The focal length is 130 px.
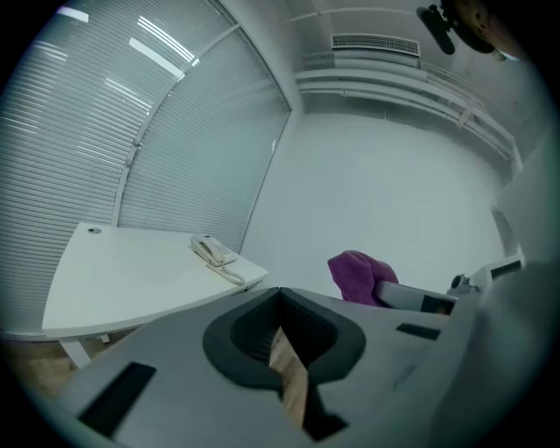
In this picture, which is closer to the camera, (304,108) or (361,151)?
(361,151)

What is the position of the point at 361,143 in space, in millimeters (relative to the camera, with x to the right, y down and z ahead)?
(874, -865, 1174)

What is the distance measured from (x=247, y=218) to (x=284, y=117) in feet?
4.166

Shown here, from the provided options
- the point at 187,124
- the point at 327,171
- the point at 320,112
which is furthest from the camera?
the point at 320,112

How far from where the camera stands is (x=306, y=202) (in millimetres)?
1290

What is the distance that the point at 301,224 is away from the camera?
1272 mm

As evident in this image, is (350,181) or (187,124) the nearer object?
(187,124)

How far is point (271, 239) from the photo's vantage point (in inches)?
52.92

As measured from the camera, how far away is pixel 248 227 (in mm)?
1430

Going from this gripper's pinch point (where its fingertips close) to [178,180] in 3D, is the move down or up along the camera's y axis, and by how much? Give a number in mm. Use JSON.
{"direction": "up", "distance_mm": 315}

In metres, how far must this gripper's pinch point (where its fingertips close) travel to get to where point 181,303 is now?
0.394

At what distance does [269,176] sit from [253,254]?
2.821 feet

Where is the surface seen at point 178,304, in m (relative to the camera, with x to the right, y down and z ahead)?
(-0.290, 0.234, 0.286)

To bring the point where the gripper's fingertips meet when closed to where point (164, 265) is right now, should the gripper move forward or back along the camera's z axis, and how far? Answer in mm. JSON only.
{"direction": "forward", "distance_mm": 288}

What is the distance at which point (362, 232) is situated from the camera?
1.065m

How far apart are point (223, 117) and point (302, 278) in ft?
4.901

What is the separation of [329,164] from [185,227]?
140.7 cm

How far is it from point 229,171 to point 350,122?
58.93 inches

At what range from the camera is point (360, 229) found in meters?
1.073

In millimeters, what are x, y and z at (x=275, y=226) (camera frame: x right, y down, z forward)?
(-58, 34, 1353)

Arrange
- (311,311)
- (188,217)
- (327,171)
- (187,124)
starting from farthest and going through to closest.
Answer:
1. (327,171)
2. (188,217)
3. (187,124)
4. (311,311)

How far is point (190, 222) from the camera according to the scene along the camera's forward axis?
32.73 inches

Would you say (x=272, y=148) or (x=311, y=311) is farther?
(x=272, y=148)

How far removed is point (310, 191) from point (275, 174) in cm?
45.4

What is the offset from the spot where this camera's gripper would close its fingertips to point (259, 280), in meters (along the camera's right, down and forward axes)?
(-0.123, 0.256, 0.562)

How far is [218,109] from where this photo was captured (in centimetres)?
70.6

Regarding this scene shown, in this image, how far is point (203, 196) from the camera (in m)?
0.865
